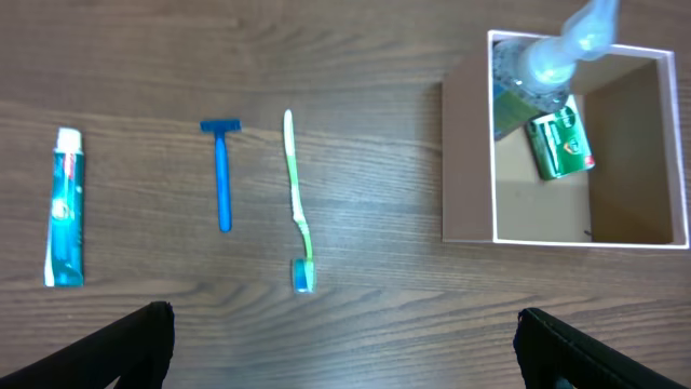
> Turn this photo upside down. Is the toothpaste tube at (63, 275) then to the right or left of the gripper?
right
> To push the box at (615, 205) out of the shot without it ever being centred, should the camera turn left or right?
left
